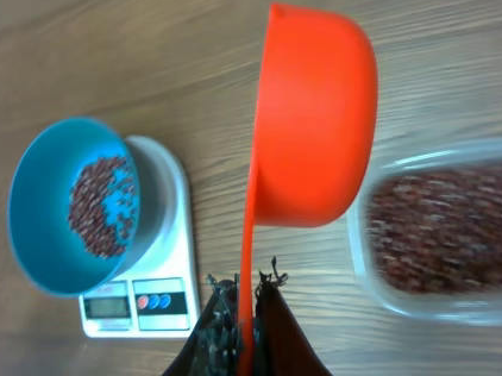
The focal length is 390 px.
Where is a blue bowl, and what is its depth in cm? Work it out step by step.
Position in the image: (77, 139)
Edges: (73, 118), (73, 295)
Apparent size = 295 − 118 = 177 px
Actual size ≈ 16.7 cm
Distance from the camera = focal length × actual size ÷ apparent size = 390 × 16.7 ÷ 177 = 36.8 cm
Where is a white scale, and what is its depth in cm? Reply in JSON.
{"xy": [142, 305], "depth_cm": 41.5}
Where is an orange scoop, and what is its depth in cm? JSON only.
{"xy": [319, 79], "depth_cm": 9.0}
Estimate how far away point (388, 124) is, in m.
0.360
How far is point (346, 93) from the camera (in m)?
0.090
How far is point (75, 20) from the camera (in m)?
0.538
